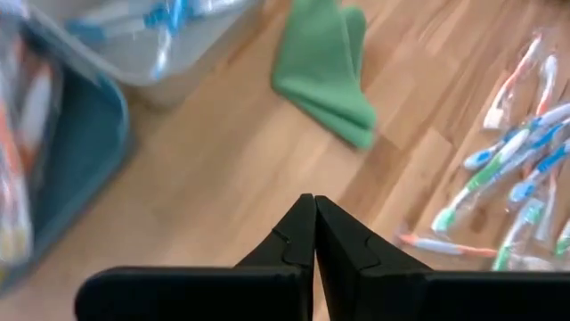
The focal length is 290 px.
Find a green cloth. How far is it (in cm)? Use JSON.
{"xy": [315, 77], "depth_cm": 31.8}
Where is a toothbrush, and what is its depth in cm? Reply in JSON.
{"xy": [495, 114], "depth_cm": 36.4}
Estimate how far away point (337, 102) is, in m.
0.312
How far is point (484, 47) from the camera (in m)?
0.385
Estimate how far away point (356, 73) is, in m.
0.329
